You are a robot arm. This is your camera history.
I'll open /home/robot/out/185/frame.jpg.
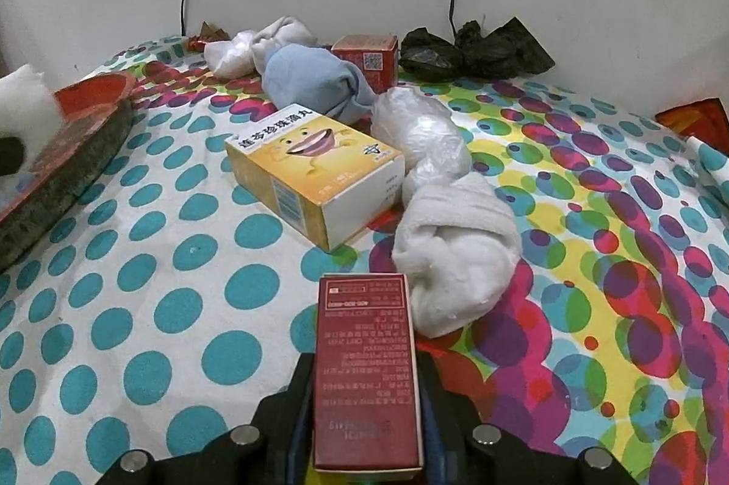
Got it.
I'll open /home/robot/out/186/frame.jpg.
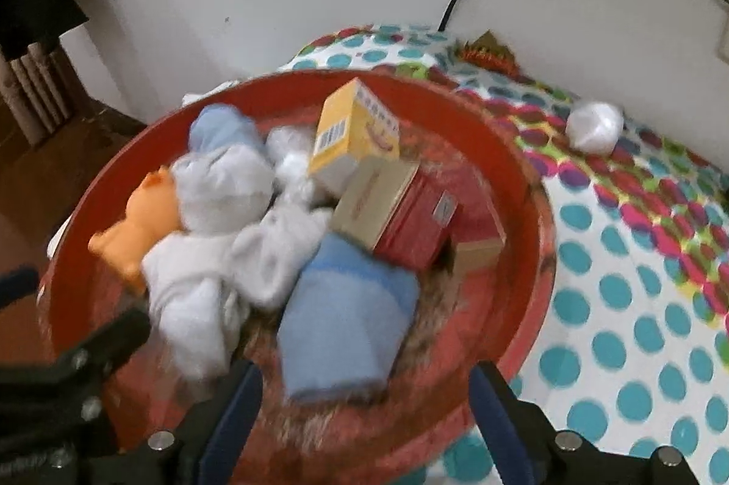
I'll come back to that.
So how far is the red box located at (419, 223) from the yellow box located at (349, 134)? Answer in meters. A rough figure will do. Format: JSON {"value_m": 0.07}
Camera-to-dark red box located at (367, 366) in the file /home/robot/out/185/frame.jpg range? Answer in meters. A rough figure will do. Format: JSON {"value_m": 0.10}
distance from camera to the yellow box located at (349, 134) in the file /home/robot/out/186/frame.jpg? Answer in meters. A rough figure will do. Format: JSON {"value_m": 0.20}
